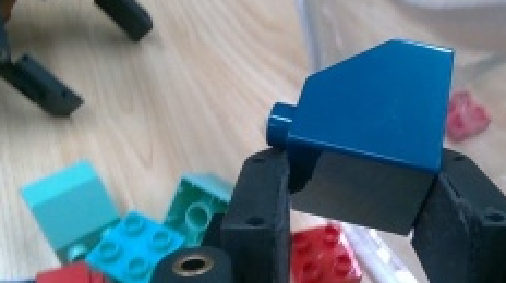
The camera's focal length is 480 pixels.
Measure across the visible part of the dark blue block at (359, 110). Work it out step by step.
Real size ≈ 4.4 cm
Opposite edges: (341, 219), (369, 51)
Size in the image = √((369 − 341)² + (219 − 51)²) = 170 px
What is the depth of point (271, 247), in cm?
7.2
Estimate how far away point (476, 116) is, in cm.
31.4
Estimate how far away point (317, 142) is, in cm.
9.7
